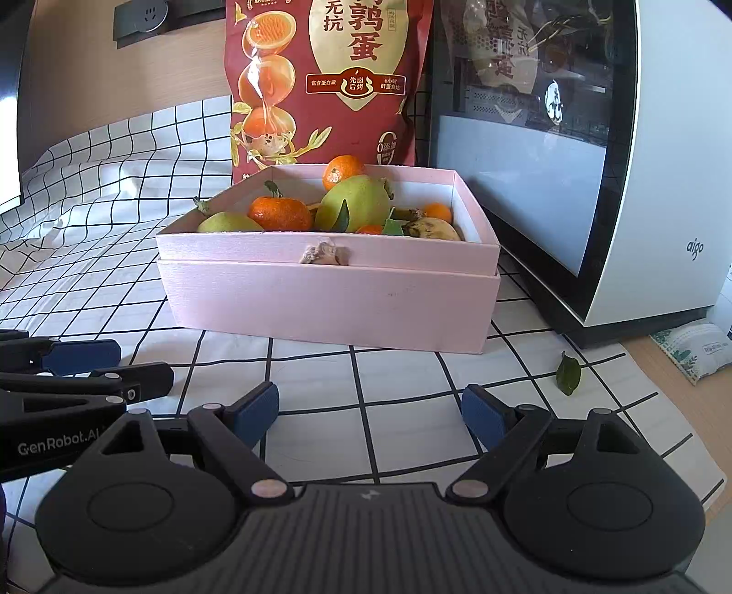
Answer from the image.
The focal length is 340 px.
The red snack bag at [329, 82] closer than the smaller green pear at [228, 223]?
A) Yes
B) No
B
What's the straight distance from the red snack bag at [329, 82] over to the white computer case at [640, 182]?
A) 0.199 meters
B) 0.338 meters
B
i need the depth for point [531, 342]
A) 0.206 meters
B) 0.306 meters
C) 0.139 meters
A
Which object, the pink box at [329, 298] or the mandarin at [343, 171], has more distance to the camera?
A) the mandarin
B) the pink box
A
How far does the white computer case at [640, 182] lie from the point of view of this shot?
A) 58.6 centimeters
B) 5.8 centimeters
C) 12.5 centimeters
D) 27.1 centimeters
C
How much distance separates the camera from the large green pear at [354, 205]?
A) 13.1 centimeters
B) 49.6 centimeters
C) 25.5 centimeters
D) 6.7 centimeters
C
